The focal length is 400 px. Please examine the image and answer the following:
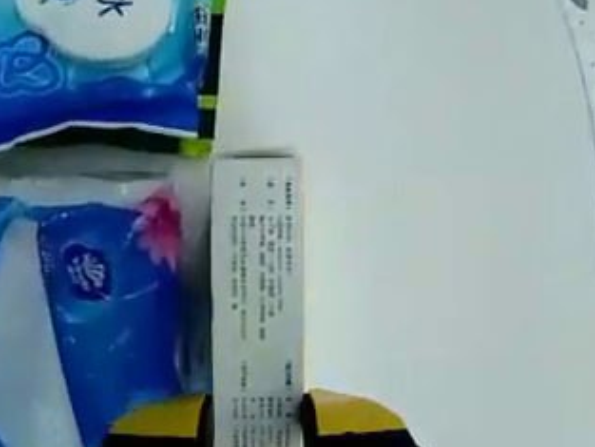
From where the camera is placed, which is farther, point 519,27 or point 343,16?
point 519,27

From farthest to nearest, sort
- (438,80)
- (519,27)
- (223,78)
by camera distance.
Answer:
(519,27)
(438,80)
(223,78)

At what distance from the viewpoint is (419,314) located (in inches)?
7.59

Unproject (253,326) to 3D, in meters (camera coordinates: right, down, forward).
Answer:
(-0.012, 0.030, 0.113)

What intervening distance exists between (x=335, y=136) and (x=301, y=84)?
30mm

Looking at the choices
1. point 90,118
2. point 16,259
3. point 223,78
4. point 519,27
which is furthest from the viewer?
point 519,27

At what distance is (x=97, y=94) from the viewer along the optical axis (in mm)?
128

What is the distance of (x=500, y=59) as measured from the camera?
221 millimetres

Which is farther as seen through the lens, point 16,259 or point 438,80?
point 438,80

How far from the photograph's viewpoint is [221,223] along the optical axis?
11.5cm

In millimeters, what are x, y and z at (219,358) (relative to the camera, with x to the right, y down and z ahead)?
(-22, 39, 109)

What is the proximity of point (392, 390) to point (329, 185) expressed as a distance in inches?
4.24

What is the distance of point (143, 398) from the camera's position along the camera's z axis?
0.373ft

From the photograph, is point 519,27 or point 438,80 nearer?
point 438,80

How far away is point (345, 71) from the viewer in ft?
0.638

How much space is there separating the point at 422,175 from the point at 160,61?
13.7cm

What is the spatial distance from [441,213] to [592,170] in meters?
0.151

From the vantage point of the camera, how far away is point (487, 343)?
0.201 metres

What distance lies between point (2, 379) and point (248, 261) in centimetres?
9.0

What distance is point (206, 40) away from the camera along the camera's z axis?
0.471 ft

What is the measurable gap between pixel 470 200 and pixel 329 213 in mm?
82

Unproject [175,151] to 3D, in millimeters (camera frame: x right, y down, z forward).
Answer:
(-54, -32, 170)

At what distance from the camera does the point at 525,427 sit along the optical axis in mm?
206
